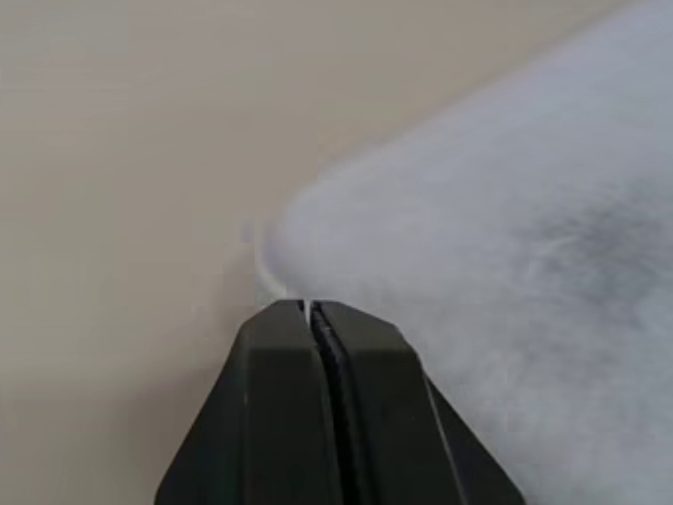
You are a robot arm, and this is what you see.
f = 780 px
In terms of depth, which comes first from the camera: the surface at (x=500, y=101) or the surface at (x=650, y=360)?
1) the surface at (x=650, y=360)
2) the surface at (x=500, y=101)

1) the surface at (x=650, y=360)

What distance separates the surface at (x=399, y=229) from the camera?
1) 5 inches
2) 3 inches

1) 5 inches

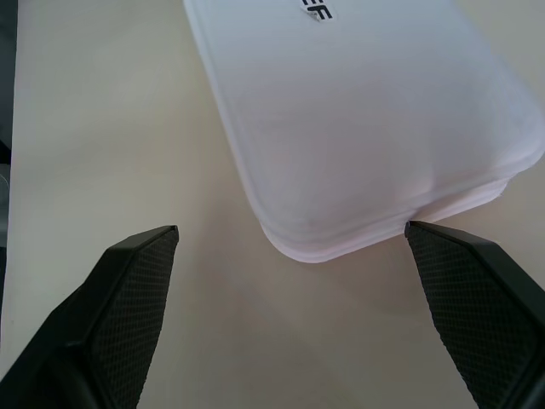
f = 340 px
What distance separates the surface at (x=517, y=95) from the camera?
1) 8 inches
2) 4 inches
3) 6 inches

2) 4 inches

